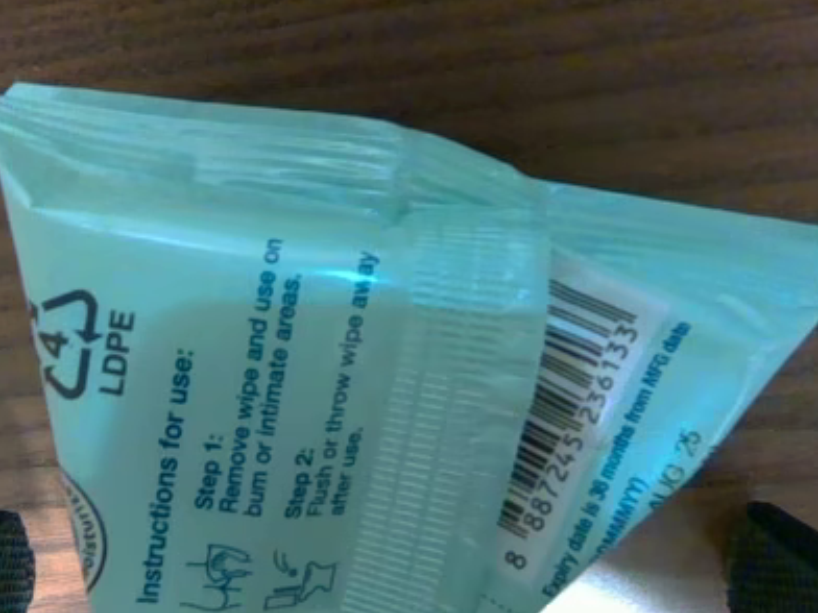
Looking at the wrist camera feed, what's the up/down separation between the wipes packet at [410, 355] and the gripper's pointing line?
The wipes packet at [410, 355] is 4.2 cm up.

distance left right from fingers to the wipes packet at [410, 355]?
Roughly 0.6 cm right.

